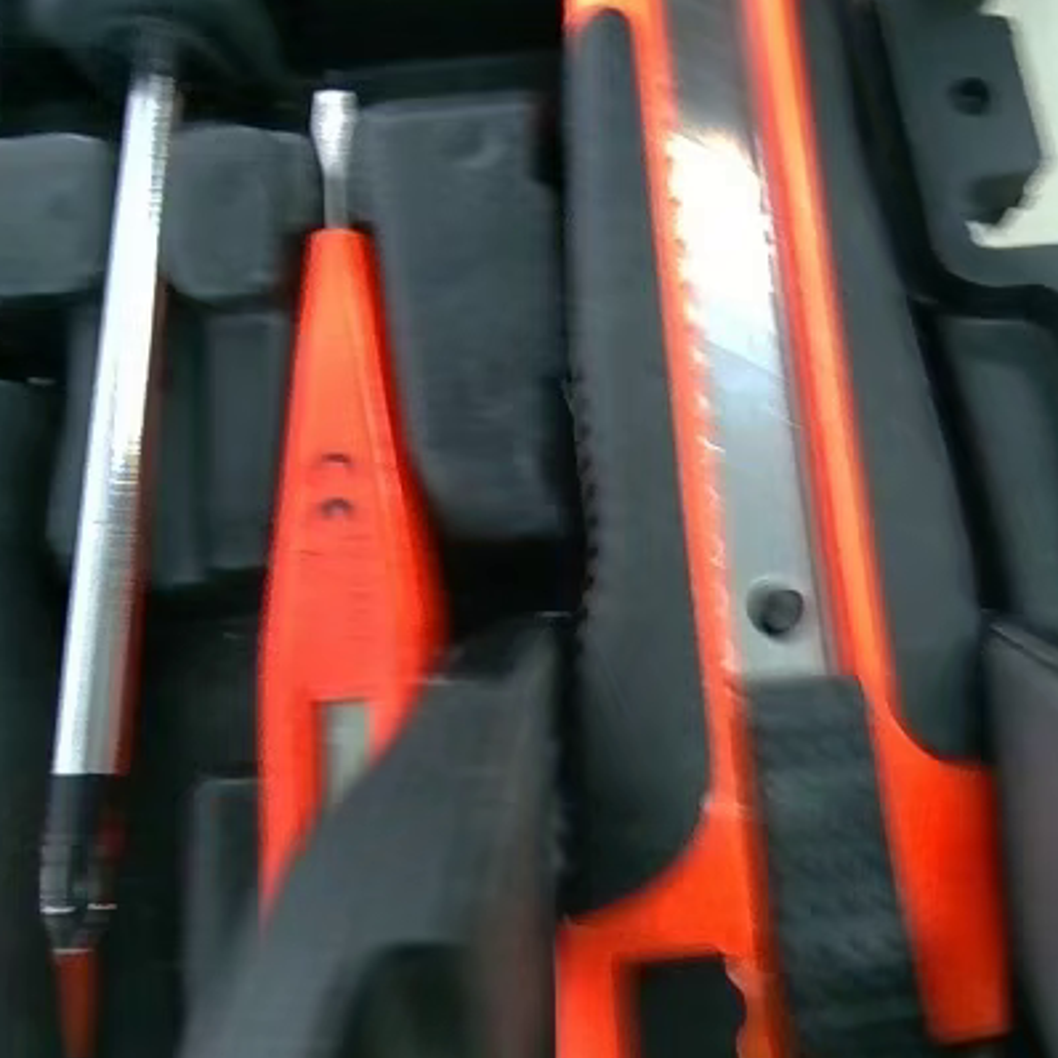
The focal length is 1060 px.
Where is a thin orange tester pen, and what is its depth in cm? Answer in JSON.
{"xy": [336, 535], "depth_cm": 10.2}
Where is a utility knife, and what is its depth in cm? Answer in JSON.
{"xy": [750, 535], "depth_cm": 10.1}
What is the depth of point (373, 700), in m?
0.10
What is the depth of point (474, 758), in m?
0.08
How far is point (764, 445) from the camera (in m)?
0.10
